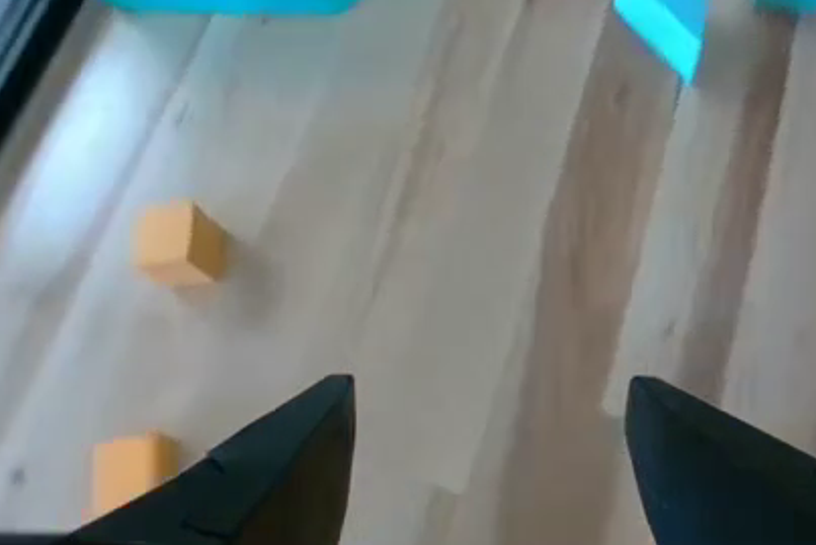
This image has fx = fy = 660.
(1) If a hook dragged the tan block located at (179, 236) horizontally until it lined up with the picture's centre, would it move left or right?
Solution: right
(2) If the tan block located at (179, 236) were pushed farther away from the gripper in the camera view, which side of the gripper would it end up on, right or left?
Solution: left
